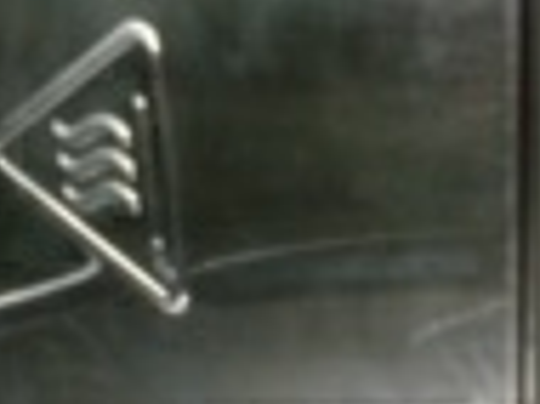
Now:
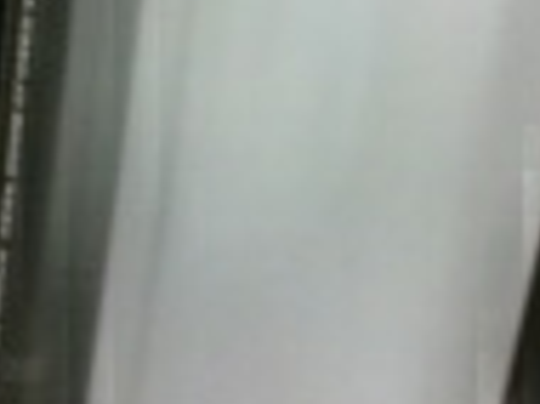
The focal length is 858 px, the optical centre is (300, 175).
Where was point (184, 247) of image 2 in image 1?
out of view
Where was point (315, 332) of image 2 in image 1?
out of view
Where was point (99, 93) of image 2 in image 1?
out of view
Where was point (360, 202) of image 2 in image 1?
out of view
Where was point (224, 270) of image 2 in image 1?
out of view
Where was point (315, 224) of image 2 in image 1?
out of view
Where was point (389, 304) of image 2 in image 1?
out of view
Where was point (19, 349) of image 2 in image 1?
out of view
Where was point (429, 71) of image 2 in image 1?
out of view
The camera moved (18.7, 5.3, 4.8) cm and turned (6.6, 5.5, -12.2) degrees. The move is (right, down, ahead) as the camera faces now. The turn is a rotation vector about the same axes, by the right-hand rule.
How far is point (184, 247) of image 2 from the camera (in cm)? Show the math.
Same point in image 1: out of view, so can't triangulate
Depth by eye ≈ 19.6 cm
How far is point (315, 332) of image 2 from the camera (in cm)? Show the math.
Same point in image 1: out of view, so can't triangulate
Depth by eye ≈ 18.3 cm
